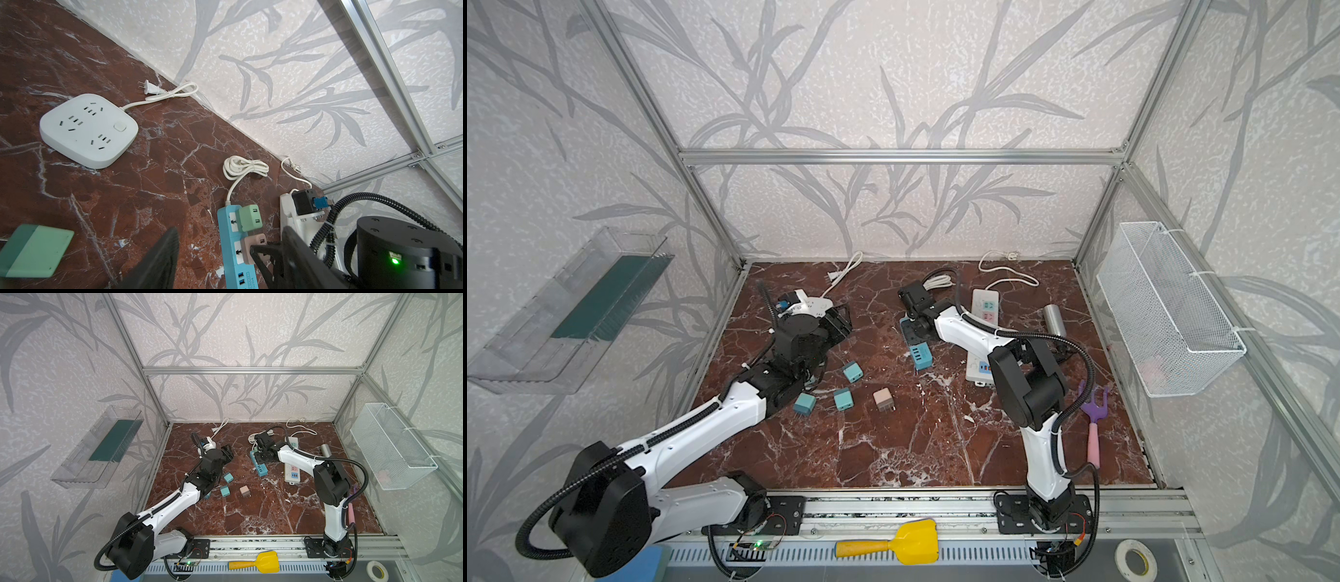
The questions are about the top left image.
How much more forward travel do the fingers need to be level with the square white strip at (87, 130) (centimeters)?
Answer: 16.5 cm.
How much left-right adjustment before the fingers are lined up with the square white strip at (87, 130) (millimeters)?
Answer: Left: 210 mm.
